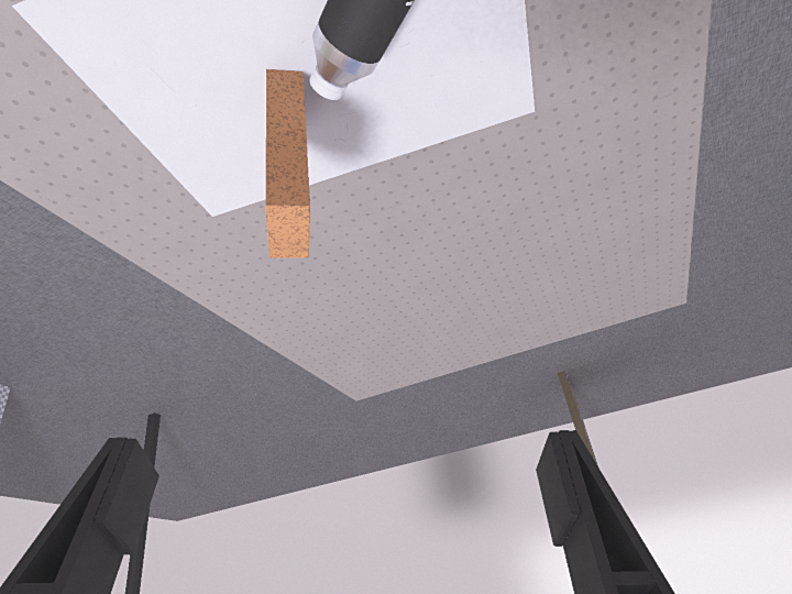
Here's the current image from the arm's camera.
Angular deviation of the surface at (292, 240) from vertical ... 90°
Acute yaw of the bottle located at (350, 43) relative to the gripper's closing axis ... 60°
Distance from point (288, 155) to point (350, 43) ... 3.7 in
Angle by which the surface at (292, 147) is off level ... 90°
